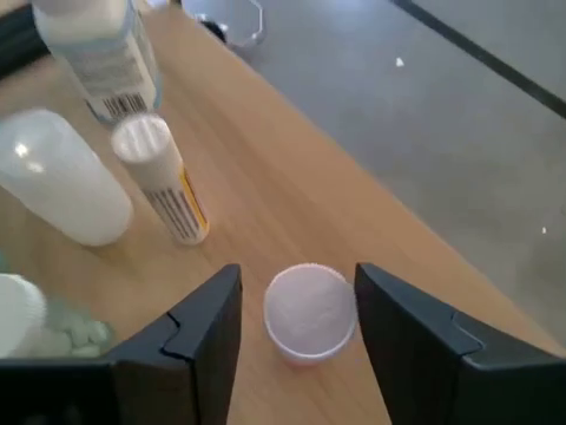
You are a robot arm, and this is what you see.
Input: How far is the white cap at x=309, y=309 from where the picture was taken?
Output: About 4.1 in from the camera.
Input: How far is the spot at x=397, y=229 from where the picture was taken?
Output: About 7.2 in from the camera.
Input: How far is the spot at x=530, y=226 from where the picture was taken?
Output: About 48.9 in from the camera.
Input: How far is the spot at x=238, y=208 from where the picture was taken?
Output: About 7.4 in from the camera.
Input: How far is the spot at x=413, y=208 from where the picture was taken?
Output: About 50.1 in from the camera.
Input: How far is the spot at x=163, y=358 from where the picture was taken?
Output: About 2.2 in from the camera.
